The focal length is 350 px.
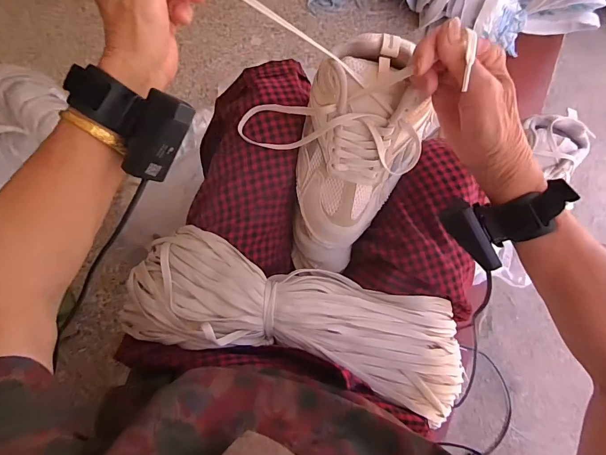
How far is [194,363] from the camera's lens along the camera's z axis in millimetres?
333

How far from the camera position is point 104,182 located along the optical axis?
0.974 ft

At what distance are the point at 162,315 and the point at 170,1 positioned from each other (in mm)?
292

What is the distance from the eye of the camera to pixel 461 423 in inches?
29.21

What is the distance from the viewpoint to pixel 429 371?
349 mm

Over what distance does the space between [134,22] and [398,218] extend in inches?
11.90

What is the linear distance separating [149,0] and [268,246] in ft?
0.836

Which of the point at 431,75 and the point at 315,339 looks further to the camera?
the point at 315,339

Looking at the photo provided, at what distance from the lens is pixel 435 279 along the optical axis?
0.372 meters

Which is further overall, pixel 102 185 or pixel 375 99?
pixel 375 99

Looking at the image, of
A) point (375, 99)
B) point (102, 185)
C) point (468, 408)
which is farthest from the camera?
point (468, 408)

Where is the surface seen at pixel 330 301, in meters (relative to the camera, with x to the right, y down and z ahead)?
(0.029, 0.076, 0.363)

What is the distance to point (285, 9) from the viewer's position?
3.563 ft

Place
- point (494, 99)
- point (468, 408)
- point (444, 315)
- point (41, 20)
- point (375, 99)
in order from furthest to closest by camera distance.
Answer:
point (41, 20), point (468, 408), point (444, 315), point (375, 99), point (494, 99)

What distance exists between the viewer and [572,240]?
10.77 inches

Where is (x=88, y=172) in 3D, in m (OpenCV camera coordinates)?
(-0.168, -0.043, 0.279)

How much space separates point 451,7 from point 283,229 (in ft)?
3.029

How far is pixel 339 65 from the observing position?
322 mm

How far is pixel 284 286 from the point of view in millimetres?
366

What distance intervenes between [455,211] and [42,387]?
33.6cm

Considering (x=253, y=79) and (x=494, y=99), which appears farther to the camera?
(x=253, y=79)

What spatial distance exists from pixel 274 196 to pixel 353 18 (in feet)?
3.060

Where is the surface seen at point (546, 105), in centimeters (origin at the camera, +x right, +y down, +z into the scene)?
(69.6, -34.9, 99.4)
